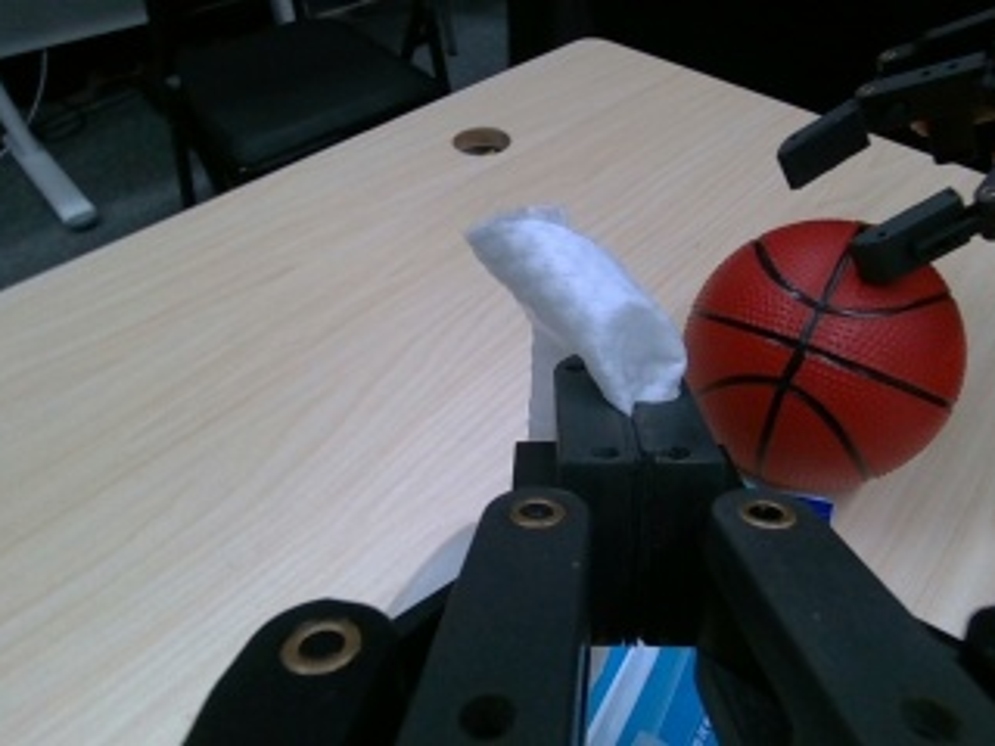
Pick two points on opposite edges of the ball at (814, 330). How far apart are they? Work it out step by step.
Real span: about 11.2 cm
Endpoints: (766, 234), (884, 470)
Span in pixels = sqrt((884 - 766)^2 + (470 - 234)^2) = 264 px
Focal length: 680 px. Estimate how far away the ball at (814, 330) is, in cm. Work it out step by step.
Depth = focal length * real span / span in pixels = 680 * 11.2 / 264 = 28.8 cm
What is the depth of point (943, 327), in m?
0.272
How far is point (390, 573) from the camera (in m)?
0.306
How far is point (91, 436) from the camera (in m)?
0.355
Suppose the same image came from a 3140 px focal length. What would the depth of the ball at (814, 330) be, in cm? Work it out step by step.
Depth = focal length * real span / span in pixels = 3140 * 11.2 / 264 = 133.2 cm
